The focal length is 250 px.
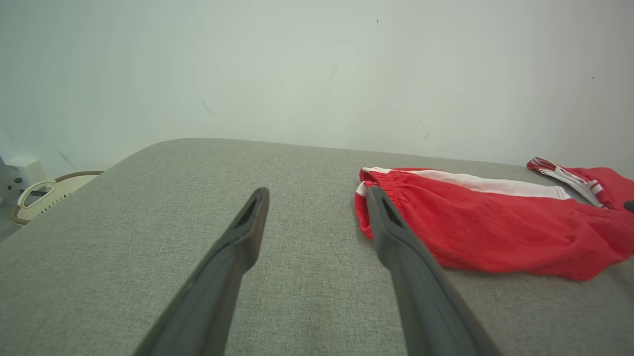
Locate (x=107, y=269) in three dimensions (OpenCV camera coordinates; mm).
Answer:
(-173, 76, 196)

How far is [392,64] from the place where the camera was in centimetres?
51.9

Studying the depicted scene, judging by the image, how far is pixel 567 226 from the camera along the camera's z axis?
24.0 centimetres

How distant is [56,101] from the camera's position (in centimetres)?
55.2

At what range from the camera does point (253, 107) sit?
56.1 cm

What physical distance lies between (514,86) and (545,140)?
0.566 ft

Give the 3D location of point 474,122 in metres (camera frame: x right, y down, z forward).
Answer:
(0.371, -0.130, 0.575)

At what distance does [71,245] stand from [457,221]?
0.348 meters

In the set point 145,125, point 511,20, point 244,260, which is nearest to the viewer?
point 244,260

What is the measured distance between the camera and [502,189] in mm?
312

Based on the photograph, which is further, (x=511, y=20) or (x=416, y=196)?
(x=511, y=20)

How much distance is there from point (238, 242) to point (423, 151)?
0.611 m

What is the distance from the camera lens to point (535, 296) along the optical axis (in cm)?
20.7

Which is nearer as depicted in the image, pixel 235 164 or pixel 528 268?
pixel 528 268

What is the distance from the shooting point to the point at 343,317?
0.182 meters

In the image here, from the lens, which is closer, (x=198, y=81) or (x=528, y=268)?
(x=528, y=268)

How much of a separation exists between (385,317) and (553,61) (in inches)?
26.47

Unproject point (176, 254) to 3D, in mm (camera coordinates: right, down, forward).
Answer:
(-123, 67, 213)

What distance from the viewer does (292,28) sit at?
49.0cm

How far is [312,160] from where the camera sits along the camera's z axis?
38.0 cm

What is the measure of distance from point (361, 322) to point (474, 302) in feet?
0.317

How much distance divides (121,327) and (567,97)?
0.860m

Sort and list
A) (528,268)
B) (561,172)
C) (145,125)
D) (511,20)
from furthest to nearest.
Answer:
(145,125)
(511,20)
(561,172)
(528,268)
